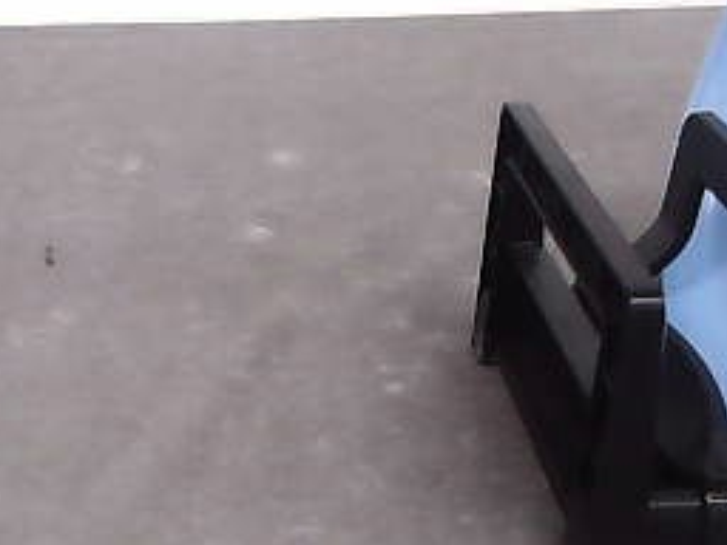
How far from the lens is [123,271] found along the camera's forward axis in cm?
45.3

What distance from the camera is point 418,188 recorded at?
0.53 metres

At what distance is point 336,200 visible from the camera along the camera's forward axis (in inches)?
20.31

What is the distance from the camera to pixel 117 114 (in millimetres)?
593

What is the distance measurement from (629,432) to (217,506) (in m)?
0.11

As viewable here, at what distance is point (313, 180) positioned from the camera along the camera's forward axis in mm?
533

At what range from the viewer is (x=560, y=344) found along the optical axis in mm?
339

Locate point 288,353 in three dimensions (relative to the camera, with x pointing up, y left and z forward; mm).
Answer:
(-25, 24, 407)

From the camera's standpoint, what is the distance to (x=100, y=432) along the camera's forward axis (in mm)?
362

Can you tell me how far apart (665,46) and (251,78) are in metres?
0.22

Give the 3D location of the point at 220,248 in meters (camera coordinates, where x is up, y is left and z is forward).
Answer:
(0.009, 0.052, 0.472)

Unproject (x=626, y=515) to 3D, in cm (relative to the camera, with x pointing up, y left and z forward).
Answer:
(-5.7, -6.1, 30.4)

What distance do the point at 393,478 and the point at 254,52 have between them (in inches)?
14.66

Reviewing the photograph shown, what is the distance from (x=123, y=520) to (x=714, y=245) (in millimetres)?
194

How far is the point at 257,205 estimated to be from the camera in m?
0.51

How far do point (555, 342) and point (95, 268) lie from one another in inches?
7.25

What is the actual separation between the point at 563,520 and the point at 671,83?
35.8cm

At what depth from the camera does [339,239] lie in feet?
1.58
